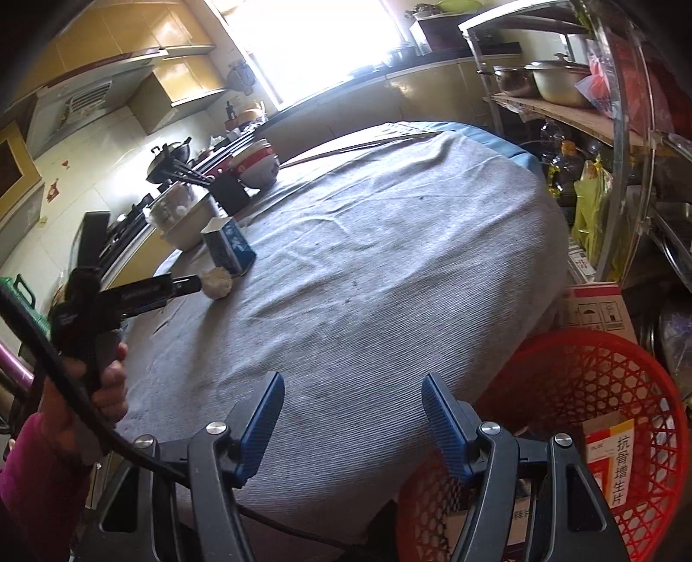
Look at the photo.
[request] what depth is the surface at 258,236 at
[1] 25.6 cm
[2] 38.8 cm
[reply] 2
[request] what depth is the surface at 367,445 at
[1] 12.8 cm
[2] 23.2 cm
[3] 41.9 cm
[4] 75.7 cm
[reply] 1
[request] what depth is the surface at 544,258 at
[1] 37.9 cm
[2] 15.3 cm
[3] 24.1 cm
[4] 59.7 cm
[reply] 2
